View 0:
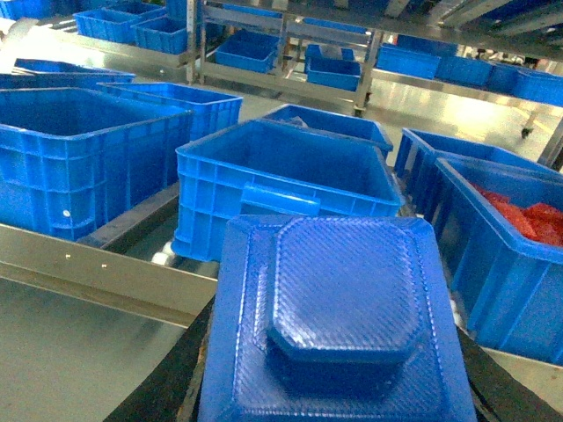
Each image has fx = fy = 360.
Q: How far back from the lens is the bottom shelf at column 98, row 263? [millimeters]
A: 518 mm
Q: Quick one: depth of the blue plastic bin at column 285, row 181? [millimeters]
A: 466 mm
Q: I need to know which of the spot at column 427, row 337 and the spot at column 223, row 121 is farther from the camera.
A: The spot at column 223, row 121
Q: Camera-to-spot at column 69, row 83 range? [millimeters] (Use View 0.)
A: 1036 mm
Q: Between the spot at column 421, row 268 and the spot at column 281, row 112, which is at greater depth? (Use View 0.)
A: The spot at column 281, row 112
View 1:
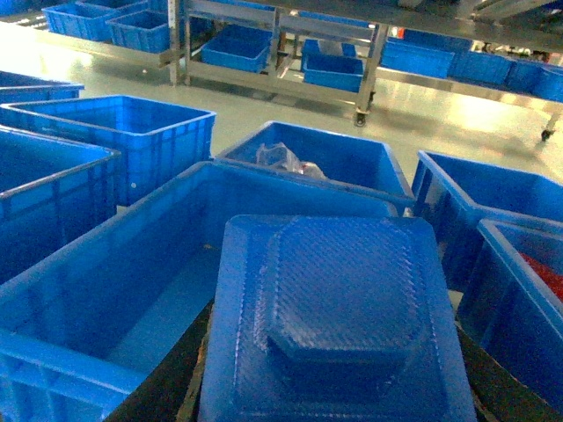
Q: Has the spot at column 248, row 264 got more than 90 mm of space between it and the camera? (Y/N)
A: N
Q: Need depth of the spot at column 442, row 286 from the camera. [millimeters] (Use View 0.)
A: 66 mm
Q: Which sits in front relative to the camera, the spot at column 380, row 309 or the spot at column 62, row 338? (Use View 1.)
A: The spot at column 380, row 309
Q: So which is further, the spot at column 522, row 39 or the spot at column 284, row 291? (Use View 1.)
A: The spot at column 522, row 39
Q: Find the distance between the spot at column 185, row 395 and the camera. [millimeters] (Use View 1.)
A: 60 mm
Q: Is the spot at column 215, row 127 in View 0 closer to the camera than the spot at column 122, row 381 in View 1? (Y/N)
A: N
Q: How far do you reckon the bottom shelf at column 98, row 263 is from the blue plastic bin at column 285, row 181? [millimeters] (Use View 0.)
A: 302 mm
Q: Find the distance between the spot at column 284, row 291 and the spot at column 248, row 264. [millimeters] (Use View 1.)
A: 9 mm
